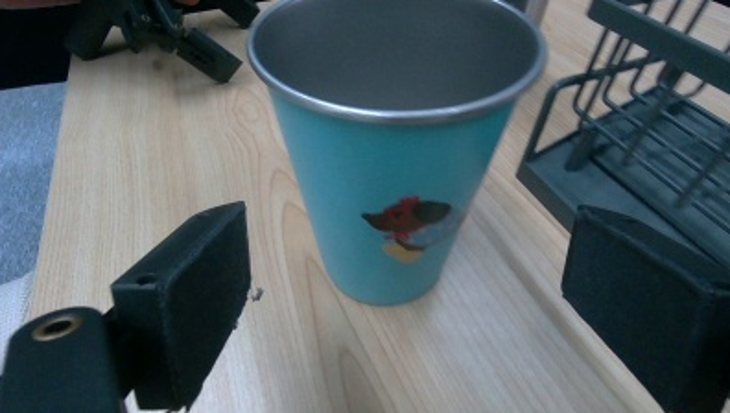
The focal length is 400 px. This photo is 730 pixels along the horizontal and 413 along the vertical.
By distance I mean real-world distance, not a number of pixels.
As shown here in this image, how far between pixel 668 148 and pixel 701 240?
0.150ft

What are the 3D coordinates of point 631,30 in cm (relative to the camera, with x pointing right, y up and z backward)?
(10.0, 6.6, -14.9)

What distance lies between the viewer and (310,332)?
172mm

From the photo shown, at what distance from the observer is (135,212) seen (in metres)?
0.219

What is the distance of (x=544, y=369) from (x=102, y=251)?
214 millimetres

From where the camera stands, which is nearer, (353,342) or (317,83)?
(317,83)

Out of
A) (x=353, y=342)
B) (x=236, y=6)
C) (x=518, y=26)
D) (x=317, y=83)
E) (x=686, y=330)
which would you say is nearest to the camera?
(x=686, y=330)

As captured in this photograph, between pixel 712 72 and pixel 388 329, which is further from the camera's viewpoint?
pixel 388 329

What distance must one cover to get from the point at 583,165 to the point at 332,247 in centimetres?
14.6

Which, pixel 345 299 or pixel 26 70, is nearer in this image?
pixel 345 299

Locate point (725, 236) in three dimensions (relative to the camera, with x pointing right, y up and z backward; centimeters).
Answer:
(16.1, -1.4, -17.7)

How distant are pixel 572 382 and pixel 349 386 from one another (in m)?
0.089

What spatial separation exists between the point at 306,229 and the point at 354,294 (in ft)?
0.162

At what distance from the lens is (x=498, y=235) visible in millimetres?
207

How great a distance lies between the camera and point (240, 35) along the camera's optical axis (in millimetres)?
362

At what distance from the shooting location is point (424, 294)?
185 mm

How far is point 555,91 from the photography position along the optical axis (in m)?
0.198

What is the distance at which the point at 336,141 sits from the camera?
0.102 m

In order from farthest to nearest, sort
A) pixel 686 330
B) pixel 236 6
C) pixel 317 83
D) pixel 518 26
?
pixel 236 6 > pixel 317 83 > pixel 518 26 > pixel 686 330

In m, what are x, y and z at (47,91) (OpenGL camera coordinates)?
(-1.103, 0.400, -1.383)

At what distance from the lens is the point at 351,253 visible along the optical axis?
0.488 feet

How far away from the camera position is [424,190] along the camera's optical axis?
0.377 ft

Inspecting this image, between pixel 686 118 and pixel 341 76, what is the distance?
200 millimetres
